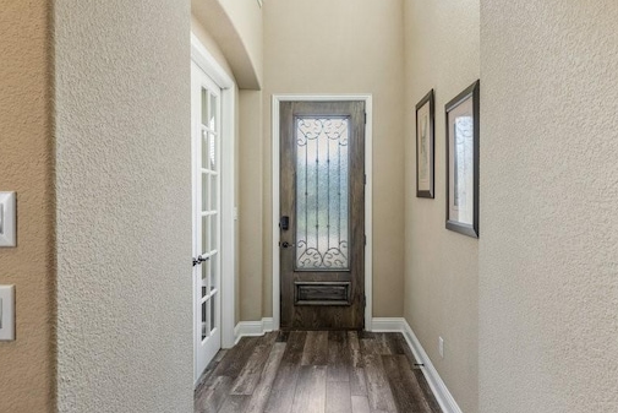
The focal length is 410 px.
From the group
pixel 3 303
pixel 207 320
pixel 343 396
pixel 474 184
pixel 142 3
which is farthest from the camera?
pixel 207 320

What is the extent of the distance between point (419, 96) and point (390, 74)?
2.48 ft

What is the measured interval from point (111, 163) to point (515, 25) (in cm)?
118

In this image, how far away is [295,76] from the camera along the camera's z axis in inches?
156

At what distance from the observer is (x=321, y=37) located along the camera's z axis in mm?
3943

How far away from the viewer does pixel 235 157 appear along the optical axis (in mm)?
3767

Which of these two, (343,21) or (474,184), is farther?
(343,21)

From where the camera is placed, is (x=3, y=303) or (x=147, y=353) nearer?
(x=3, y=303)

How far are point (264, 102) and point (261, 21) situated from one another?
2.43ft

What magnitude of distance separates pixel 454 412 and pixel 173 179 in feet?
6.27

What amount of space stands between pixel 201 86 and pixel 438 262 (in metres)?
2.09

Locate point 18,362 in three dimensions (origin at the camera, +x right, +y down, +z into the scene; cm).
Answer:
(-60, 32, 89)

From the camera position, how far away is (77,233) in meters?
0.94

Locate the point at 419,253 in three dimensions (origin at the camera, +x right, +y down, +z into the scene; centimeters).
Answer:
(89, 37, 324)

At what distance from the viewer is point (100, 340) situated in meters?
1.03

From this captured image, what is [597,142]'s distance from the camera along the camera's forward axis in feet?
2.70

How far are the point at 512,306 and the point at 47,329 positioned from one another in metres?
1.19

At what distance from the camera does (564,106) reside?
93cm

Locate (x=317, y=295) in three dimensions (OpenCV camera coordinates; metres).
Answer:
(0.09, 0.87, 3.98)

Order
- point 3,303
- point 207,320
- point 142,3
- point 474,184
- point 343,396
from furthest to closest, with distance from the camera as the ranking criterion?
point 207,320 → point 343,396 → point 474,184 → point 142,3 → point 3,303

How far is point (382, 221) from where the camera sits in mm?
3918

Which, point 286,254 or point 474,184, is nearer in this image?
point 474,184

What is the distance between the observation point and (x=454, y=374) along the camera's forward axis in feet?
7.40
